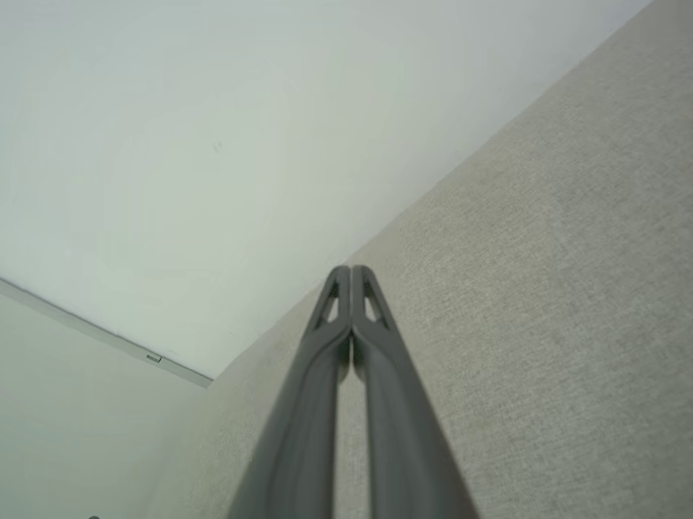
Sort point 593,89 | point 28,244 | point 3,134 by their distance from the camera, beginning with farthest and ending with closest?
point 28,244 > point 3,134 > point 593,89

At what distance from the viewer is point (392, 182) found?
0.63 meters

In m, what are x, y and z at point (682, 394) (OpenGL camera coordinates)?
(0.145, -0.058, -0.145)

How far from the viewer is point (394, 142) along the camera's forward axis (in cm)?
58.7

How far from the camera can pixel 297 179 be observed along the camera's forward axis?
638 millimetres

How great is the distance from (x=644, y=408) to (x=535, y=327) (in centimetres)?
6.8

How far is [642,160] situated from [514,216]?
8.9 centimetres

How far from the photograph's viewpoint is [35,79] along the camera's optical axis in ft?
1.86

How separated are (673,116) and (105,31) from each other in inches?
27.79

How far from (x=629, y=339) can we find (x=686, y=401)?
0.115 ft

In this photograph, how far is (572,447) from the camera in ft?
0.54

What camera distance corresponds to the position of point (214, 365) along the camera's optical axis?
3.306 feet

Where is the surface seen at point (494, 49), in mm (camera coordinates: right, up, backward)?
(215, 306, -499)

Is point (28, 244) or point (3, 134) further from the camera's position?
point (28, 244)

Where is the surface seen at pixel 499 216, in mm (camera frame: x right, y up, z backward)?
(130, 37, -298)

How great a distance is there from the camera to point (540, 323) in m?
0.21

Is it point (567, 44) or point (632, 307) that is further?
point (567, 44)

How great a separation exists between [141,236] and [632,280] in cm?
81.6

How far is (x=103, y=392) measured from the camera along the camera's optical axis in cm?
88.5

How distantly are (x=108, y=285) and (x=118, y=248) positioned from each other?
136 millimetres

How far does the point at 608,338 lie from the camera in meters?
0.18

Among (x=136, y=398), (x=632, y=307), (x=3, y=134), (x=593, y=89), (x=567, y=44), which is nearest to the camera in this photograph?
(x=632, y=307)
